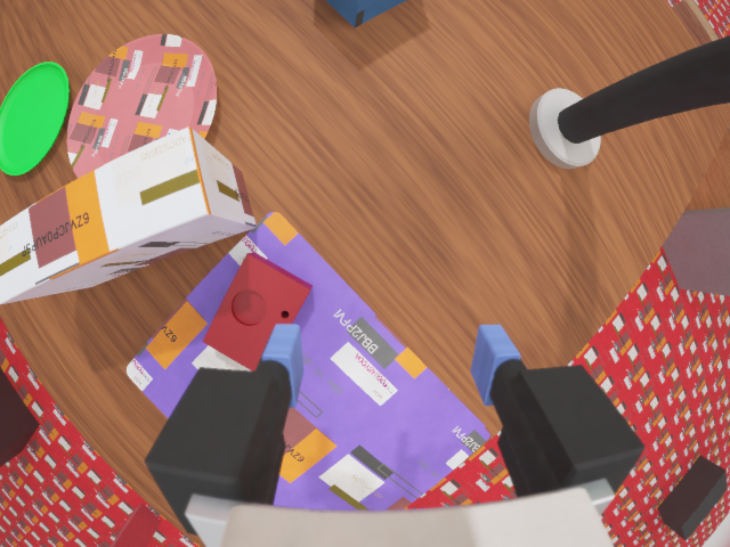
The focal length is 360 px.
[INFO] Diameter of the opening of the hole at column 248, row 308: 3.1 cm
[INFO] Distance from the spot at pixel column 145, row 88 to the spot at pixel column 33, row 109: 17.7 cm
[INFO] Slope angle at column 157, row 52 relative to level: 26°
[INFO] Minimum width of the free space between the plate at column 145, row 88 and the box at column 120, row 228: 0.7 cm
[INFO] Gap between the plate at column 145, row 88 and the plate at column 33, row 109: 1.8 cm
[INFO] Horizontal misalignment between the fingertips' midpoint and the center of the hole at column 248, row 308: 9.0 cm
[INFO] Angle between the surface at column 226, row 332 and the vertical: 90°
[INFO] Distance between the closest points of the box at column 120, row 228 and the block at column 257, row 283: 2.2 cm
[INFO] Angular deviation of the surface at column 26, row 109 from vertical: 90°
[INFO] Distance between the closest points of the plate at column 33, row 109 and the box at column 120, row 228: 11.1 cm
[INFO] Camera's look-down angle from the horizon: 83°
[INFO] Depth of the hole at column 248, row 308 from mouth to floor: 0.6 cm
